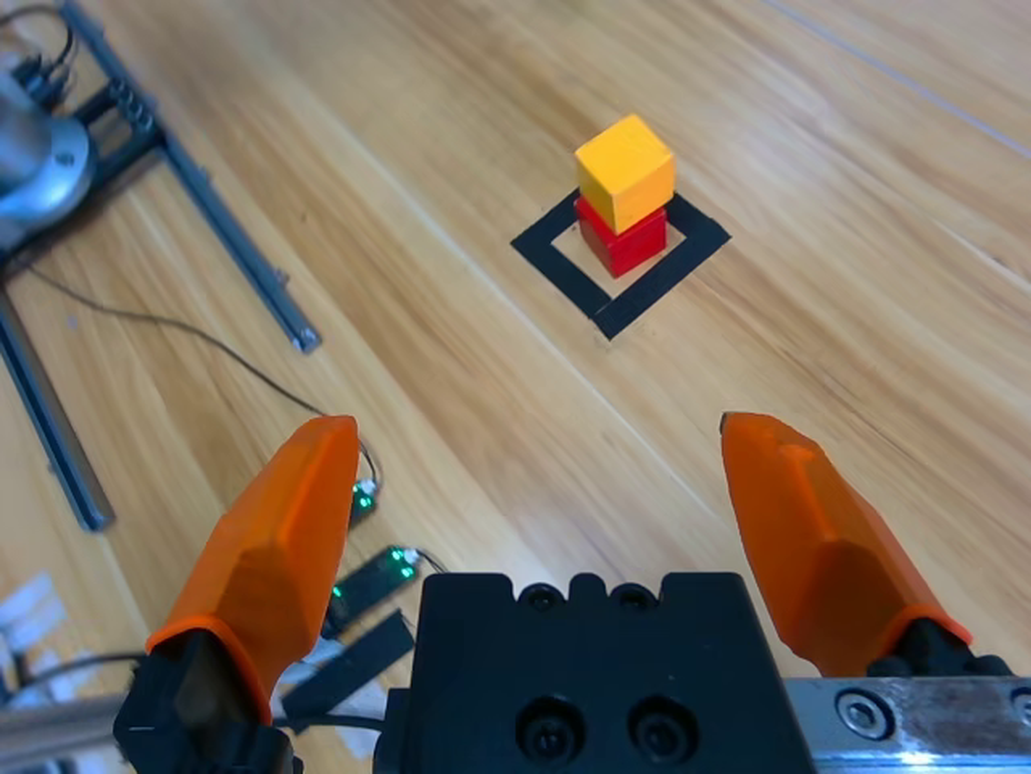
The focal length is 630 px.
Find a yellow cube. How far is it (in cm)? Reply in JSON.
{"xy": [624, 168], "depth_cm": 33.6}
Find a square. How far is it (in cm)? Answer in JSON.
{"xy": [609, 313], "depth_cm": 39.9}
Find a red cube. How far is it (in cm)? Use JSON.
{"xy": [624, 250], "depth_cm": 38.0}
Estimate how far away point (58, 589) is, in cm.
42.6
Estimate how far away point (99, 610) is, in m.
0.41
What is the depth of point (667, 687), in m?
0.07
